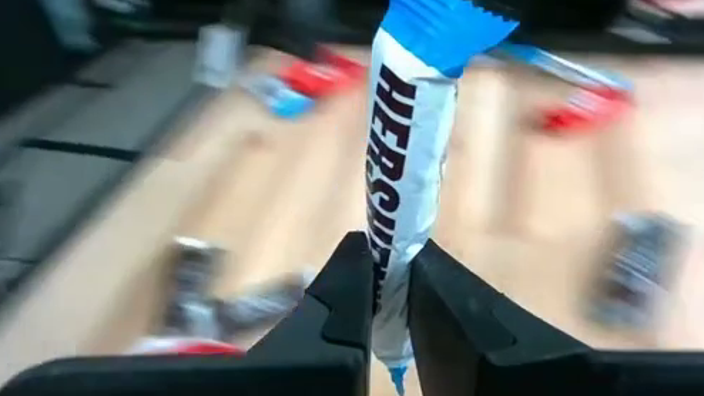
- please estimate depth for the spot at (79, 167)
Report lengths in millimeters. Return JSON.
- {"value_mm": 1886}
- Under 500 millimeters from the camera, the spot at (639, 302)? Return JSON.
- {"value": true}
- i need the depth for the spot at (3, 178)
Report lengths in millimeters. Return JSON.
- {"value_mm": 1875}
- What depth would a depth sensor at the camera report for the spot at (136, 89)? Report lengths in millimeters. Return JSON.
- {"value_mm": 2380}
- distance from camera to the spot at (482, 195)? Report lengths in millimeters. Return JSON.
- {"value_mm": 339}
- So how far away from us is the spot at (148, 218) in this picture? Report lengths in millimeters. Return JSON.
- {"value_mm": 356}
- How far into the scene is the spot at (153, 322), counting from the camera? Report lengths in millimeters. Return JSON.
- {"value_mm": 282}
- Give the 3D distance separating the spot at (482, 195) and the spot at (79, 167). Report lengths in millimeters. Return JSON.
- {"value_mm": 1965}
